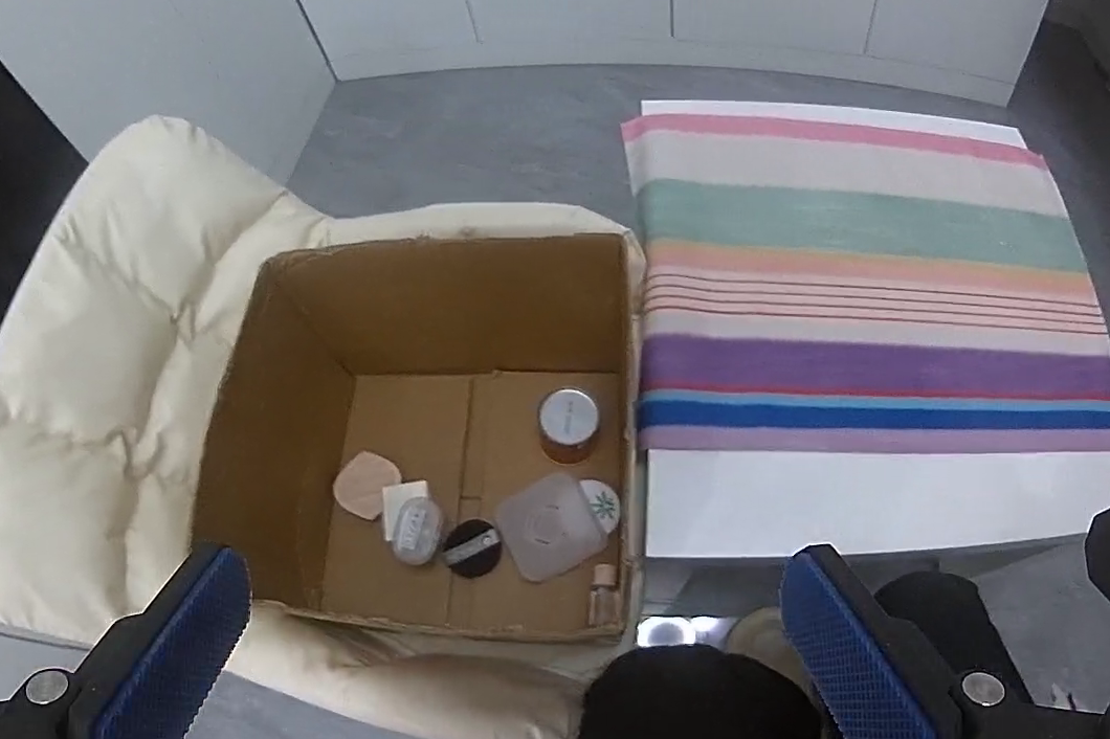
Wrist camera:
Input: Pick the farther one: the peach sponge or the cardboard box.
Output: The peach sponge
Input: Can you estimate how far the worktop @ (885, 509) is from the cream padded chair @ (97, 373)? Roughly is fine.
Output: 71 cm
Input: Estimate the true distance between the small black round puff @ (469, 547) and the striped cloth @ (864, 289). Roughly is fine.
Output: 46 cm
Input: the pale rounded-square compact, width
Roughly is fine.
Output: 8 cm
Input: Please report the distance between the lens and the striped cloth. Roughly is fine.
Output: 58 cm
